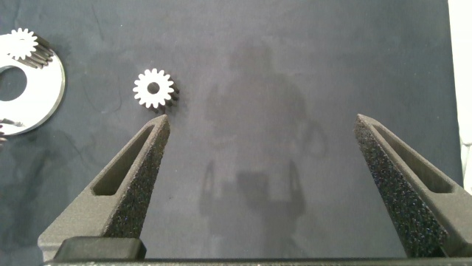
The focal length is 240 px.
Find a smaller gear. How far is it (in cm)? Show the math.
Pixel: (156, 93)
Edges: (151, 70), (157, 107)
Size in pixels = √((157 - 151)² + (107 - 70)²) = 37 px
Actual size ≈ 4.8 cm
Depth = focal length · actual size / size in pixels = 240 · 4.8 / 37 = 31.1 cm
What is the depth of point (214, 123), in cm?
31.7
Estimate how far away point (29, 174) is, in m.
0.307
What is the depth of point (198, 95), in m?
0.323
